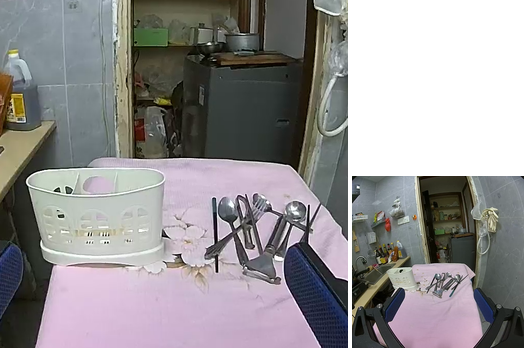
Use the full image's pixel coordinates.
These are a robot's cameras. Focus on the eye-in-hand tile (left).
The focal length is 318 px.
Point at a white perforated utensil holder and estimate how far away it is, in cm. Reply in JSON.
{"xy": [99, 215], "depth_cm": 39.5}
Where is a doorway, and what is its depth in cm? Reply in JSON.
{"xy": [210, 28], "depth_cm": 215.2}
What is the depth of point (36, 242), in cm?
118.5
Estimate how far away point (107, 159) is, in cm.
72.9
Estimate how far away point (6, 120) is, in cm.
91.5
